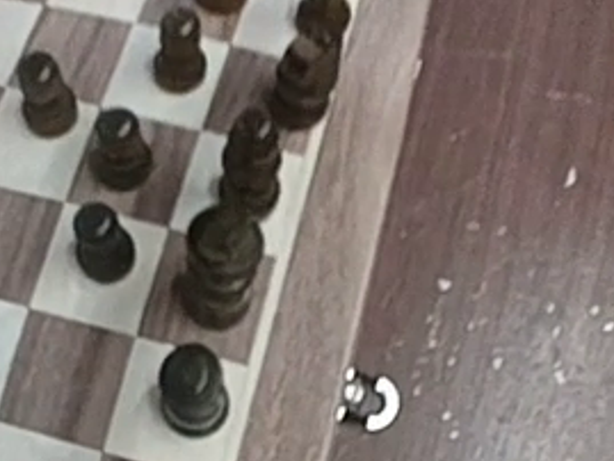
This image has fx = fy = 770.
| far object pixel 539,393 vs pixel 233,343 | Pixel 539,393 |
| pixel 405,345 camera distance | 23 cm |
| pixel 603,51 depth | 28 cm |
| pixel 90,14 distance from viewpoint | 22 cm |
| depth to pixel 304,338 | 20 cm |
